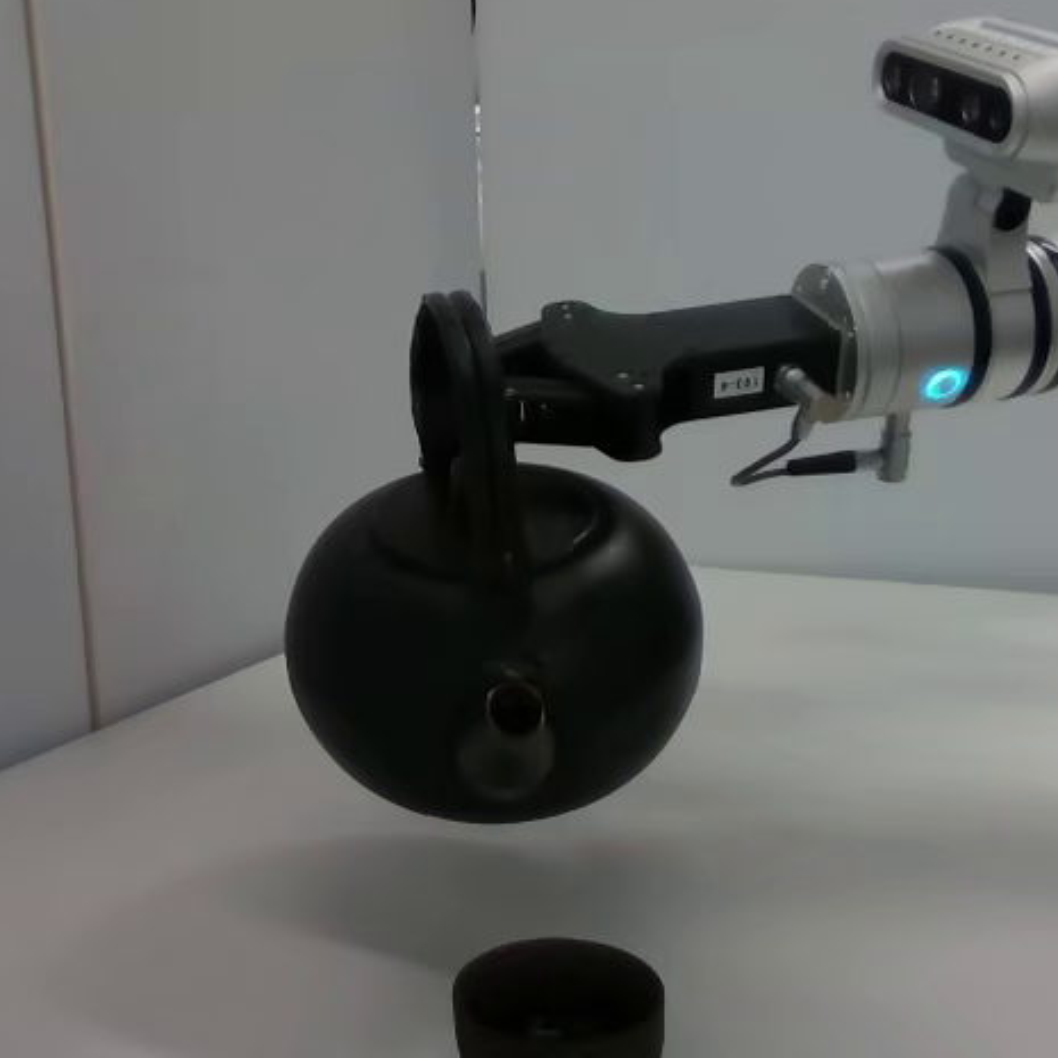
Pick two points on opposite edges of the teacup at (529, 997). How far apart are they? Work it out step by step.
Real span ≈ 5.0 cm
Endpoints: (453, 997), (663, 997)
Apparent span = 663 − 453 = 210 px
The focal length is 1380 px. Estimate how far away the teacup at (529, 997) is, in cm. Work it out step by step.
Distance = focal length × real span ÷ apparent span = 1380 × 5.0 ÷ 210 = 32.9 cm
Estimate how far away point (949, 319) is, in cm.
44.2
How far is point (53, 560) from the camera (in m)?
0.629
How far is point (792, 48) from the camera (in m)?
0.816
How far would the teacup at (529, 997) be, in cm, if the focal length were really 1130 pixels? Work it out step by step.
Distance = focal length × real span ÷ apparent span = 1130 × 5.0 ÷ 210 = 26.9 cm
